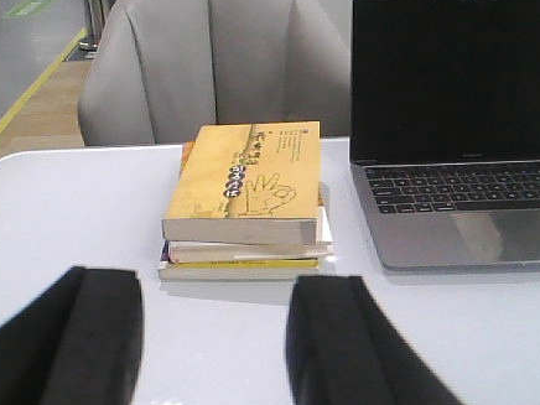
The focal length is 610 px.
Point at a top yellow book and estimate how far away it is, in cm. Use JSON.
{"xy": [248, 182], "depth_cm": 62.0}
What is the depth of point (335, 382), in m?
0.083
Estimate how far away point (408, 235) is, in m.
0.618
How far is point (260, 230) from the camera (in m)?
0.564
